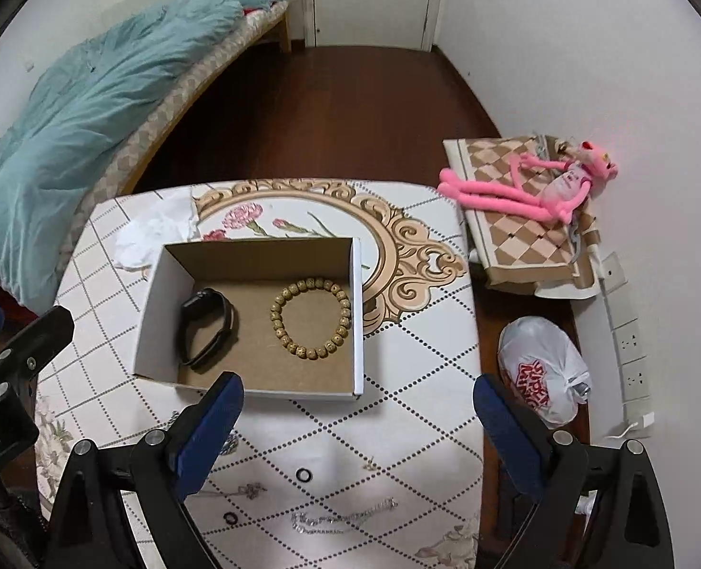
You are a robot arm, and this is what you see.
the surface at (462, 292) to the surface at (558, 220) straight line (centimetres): 58.8
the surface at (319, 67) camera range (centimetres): 144.8
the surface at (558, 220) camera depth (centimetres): 63.1
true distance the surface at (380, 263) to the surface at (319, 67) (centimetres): 176.2
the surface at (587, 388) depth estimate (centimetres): 47.4
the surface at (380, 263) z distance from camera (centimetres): 30.1
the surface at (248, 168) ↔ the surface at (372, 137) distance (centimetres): 50.6
